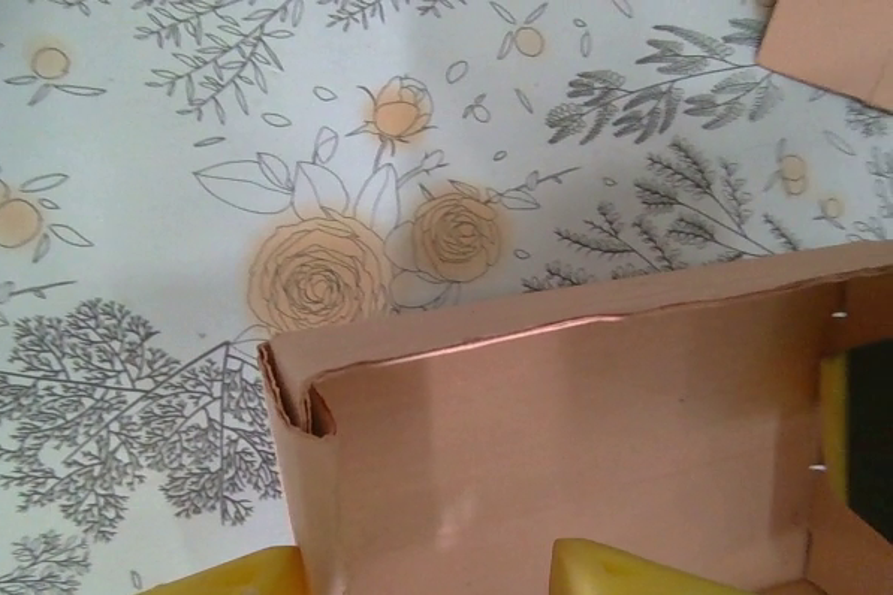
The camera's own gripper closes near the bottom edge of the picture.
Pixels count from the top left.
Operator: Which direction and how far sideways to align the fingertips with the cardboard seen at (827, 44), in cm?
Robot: About 13.4 cm to the right.
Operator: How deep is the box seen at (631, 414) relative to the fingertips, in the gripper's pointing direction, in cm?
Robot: 6.1 cm forward.
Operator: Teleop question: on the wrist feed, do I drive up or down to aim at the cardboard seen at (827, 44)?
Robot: Up from the camera's view.
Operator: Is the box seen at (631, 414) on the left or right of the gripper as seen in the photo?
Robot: right
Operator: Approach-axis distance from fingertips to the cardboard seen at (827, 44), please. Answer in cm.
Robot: 15.0 cm.
